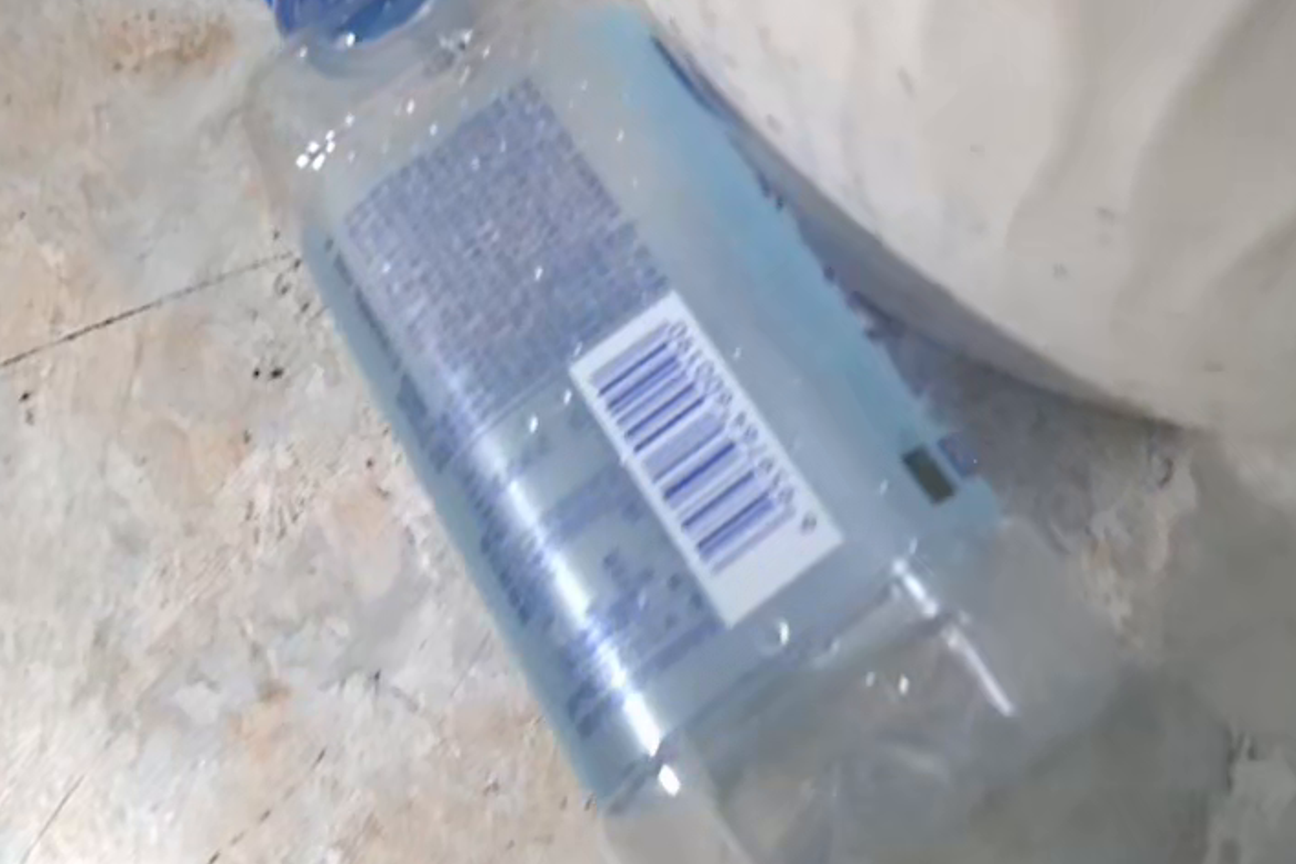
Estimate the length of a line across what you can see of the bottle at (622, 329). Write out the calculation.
Physical size ≈ 5.1 cm
Opposite edges: (420, 480), (782, 210)
Apparent size = √((782 − 420)² + (480 − 210)²) = 452 px
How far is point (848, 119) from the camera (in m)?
0.132
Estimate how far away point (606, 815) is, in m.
0.128
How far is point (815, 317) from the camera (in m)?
0.139
